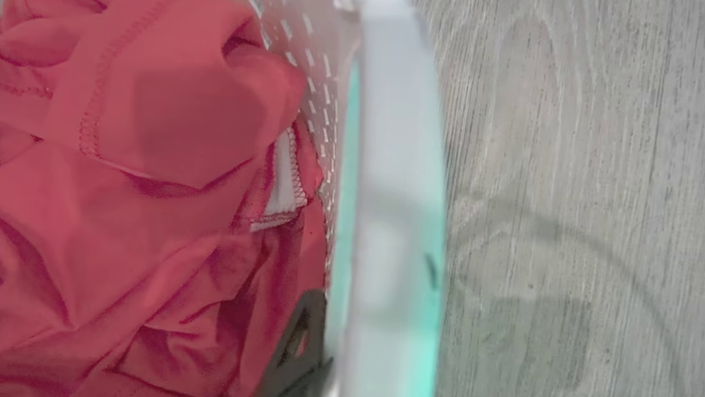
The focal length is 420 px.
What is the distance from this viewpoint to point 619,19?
0.717 ft

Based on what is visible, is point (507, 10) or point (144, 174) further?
point (507, 10)

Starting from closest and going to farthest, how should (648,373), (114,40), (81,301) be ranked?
(114,40)
(81,301)
(648,373)

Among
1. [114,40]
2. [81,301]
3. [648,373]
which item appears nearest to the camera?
[114,40]

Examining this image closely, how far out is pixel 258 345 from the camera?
0.554 feet

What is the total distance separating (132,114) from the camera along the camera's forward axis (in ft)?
0.389

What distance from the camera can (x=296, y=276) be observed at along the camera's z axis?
0.174 meters

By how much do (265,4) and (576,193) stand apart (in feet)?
0.546

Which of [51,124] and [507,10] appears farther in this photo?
[507,10]

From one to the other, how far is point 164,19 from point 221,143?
1.51 inches

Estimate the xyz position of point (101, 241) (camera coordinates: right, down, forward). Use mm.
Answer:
(-85, 14, 138)

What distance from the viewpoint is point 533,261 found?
0.683ft

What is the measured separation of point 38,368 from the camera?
15.1 centimetres

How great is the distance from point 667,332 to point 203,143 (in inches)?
8.97

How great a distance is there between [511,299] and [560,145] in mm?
79

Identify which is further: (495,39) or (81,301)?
(495,39)

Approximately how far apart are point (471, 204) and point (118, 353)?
16.9 cm

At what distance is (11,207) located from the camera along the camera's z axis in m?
0.138

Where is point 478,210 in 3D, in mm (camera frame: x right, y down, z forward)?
(62, 6, 211)

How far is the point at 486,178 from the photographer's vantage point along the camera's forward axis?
0.697 ft

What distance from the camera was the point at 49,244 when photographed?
0.137 metres

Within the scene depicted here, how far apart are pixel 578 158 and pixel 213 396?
201 millimetres

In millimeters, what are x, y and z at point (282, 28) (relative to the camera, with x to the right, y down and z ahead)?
(-23, -56, 143)
